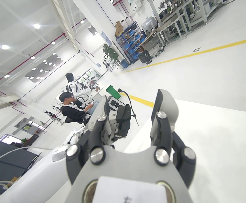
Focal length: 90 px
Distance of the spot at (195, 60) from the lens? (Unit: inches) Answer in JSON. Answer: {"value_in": 67.9}
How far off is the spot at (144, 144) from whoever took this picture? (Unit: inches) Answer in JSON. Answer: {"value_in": 15.4}
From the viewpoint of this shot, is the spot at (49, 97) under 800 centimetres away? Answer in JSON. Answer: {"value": true}
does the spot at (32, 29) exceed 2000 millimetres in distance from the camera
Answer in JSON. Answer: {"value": true}
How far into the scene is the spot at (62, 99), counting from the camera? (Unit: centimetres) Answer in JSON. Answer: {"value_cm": 171.8}
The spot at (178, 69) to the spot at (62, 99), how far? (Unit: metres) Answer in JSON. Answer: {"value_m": 2.535}
